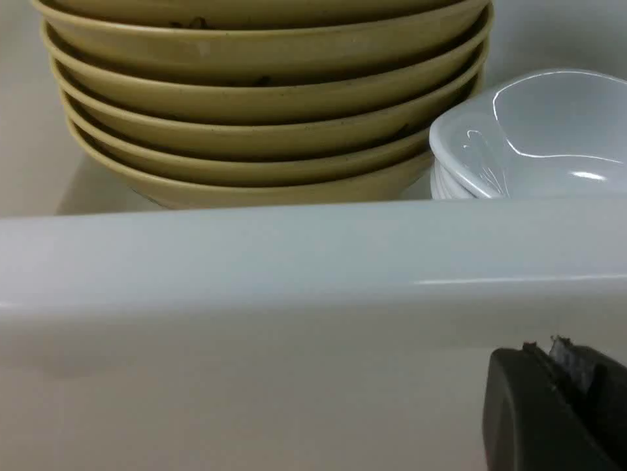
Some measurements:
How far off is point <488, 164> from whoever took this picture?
roughly 23.1 cm

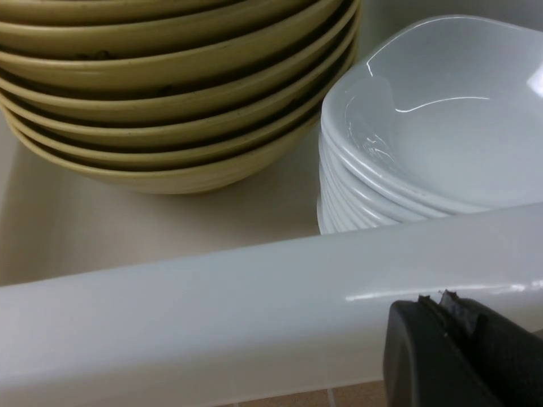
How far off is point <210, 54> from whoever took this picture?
roughly 20.9 cm

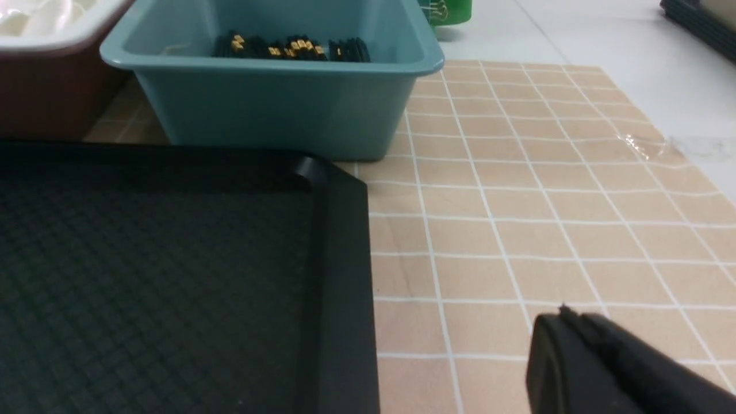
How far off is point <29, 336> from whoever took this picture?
roughly 27.2 cm

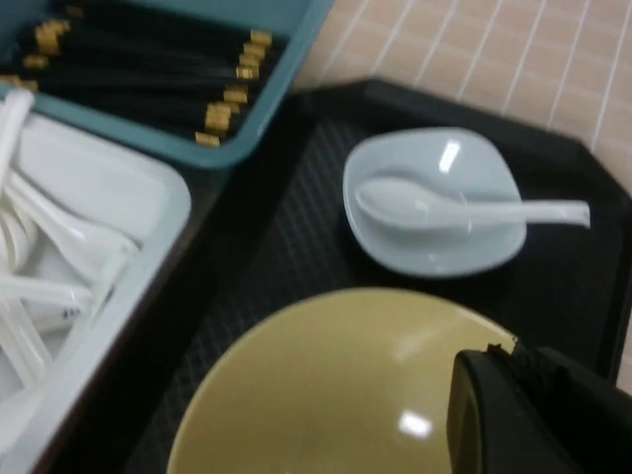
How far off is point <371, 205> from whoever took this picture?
roughly 45.9 cm

